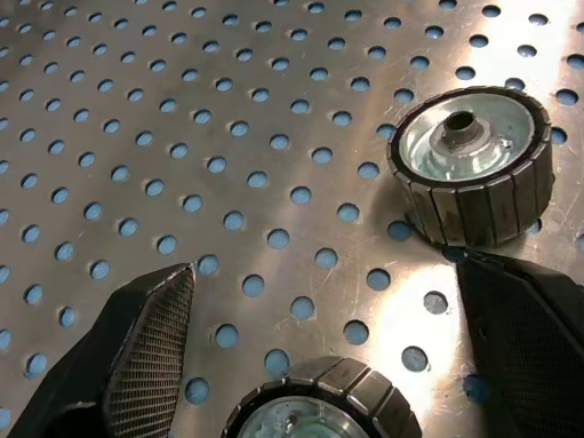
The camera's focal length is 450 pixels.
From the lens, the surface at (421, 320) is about eleven centimetres away.
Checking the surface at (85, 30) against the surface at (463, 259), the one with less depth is the surface at (463, 259).
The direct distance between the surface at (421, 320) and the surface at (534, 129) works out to five centimetres.
